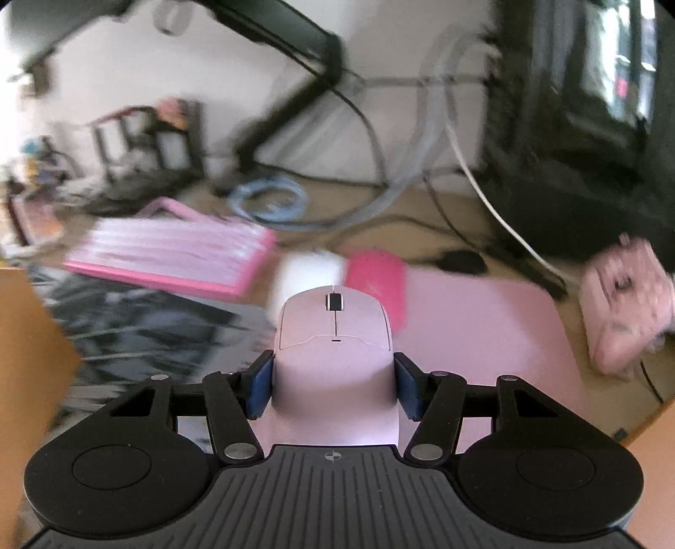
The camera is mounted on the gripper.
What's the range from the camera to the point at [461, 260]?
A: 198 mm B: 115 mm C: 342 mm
C
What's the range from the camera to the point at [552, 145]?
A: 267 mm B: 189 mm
A
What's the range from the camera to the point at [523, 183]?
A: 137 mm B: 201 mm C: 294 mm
C
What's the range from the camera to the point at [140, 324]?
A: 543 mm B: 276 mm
B
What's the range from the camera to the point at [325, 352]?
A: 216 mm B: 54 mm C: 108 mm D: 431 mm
C
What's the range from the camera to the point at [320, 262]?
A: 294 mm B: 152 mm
A
